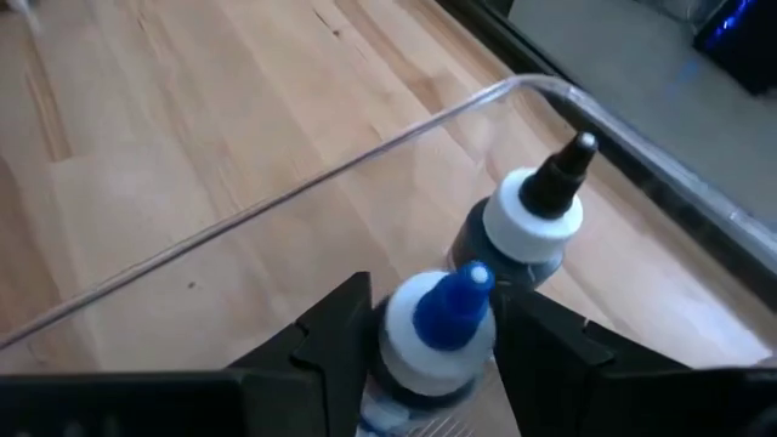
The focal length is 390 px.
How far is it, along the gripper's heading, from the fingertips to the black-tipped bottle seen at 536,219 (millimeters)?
About 10 mm.

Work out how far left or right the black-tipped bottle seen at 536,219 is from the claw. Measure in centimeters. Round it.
Right: 3 cm.

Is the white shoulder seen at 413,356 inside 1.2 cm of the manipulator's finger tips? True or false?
False.

